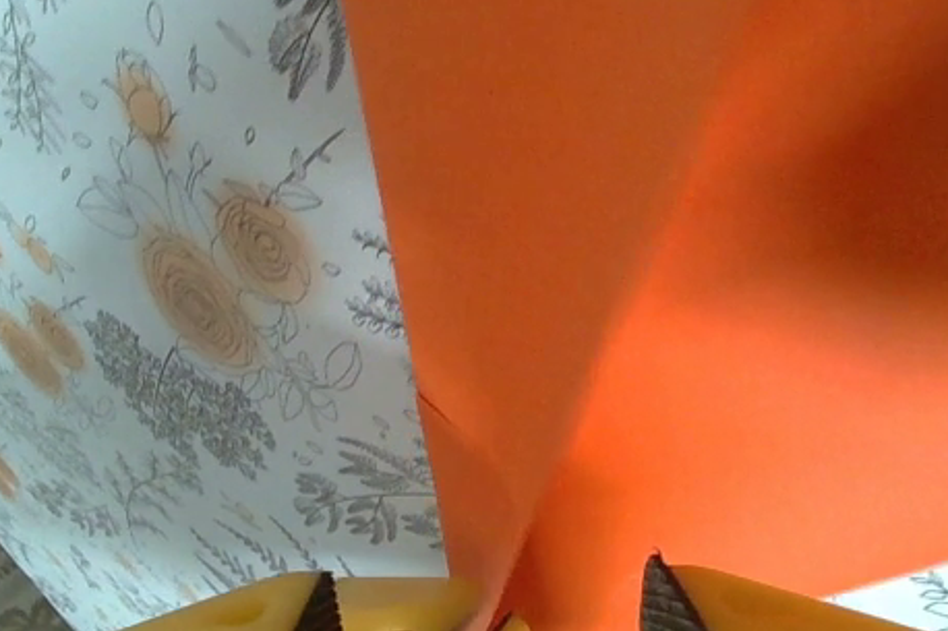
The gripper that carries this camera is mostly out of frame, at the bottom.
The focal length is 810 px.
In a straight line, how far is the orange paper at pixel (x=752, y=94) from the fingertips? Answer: It's 6.6 centimetres.
